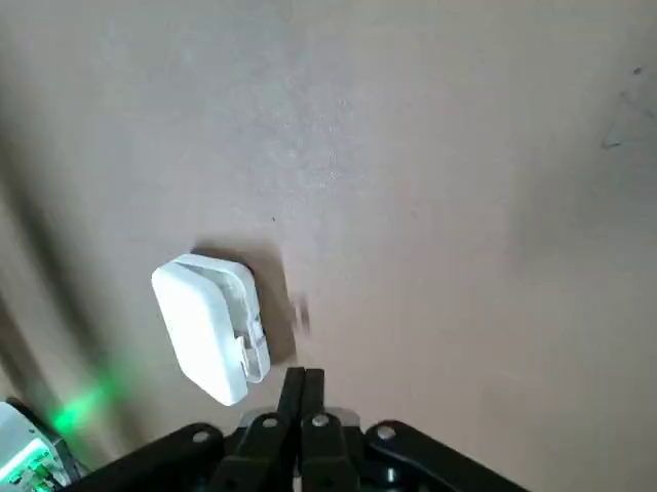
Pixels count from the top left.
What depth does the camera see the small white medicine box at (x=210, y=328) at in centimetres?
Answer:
27.3 cm
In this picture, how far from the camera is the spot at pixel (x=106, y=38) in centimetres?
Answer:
25.9 cm
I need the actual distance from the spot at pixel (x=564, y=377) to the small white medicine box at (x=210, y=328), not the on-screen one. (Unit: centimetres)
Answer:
22.1 cm
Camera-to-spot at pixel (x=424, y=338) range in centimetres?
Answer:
25.7 cm
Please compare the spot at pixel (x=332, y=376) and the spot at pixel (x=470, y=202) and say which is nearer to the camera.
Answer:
The spot at pixel (x=470, y=202)
